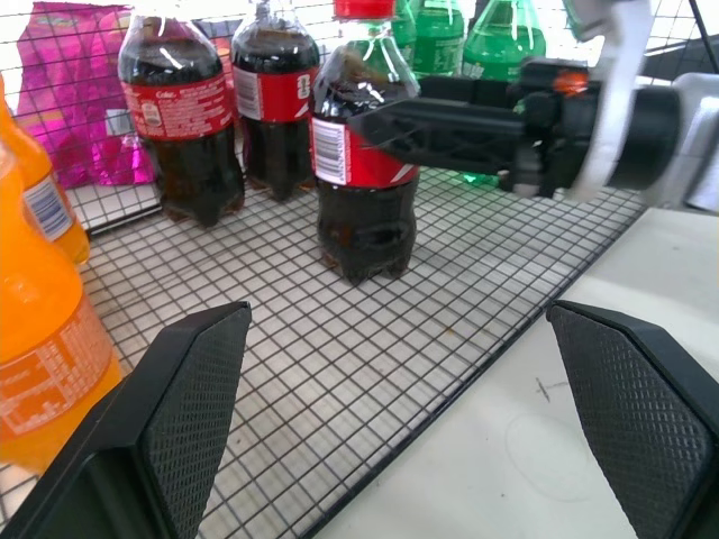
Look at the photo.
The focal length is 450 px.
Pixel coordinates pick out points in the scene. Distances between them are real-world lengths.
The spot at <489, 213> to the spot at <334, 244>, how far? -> That's roughly 139 millimetres.
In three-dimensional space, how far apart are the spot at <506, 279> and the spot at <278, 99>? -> My estimate is 188 millimetres.
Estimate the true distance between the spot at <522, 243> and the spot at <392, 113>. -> I get 160 millimetres.
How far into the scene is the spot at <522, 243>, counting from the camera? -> Somewhere near 309 millimetres.
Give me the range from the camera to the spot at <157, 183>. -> Roughly 299 millimetres from the viewpoint.
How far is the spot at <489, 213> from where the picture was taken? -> Looks like 339 millimetres.
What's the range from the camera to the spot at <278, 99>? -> 294 millimetres, roughly.
